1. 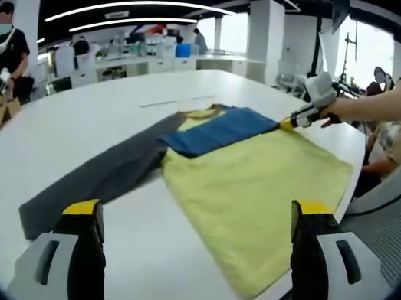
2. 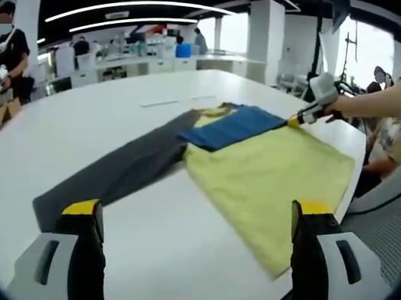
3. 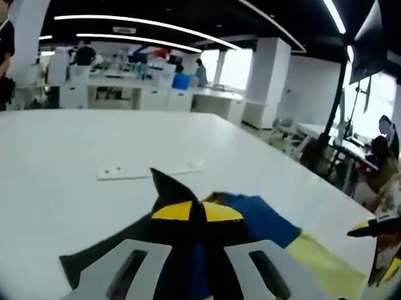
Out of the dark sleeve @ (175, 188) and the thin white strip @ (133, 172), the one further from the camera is the thin white strip.
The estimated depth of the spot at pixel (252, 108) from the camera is 380.2 centimetres.
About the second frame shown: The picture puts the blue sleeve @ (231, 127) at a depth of 39.1 centimetres.
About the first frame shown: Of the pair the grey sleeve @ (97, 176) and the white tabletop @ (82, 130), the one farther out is the white tabletop.
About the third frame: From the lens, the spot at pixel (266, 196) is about 39.4 centimetres away.
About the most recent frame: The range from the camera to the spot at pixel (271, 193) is 40.7 centimetres.
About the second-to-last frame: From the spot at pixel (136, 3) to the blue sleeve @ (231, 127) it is 538.0 centimetres.
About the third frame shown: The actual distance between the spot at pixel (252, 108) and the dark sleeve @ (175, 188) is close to 402.8 centimetres.
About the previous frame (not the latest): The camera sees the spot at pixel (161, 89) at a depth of 66.7 centimetres.
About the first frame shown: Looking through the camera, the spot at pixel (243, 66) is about 291.5 centimetres away.
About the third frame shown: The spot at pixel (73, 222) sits 19.7 centimetres from the camera.
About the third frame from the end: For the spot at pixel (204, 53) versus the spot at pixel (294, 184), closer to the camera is the spot at pixel (294, 184).
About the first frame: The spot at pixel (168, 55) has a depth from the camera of 220.1 centimetres.
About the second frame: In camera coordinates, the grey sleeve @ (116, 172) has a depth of 25.2 centimetres.
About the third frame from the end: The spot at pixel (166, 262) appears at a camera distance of 14.8 centimetres.
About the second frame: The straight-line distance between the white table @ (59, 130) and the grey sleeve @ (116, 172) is 31.1 centimetres.
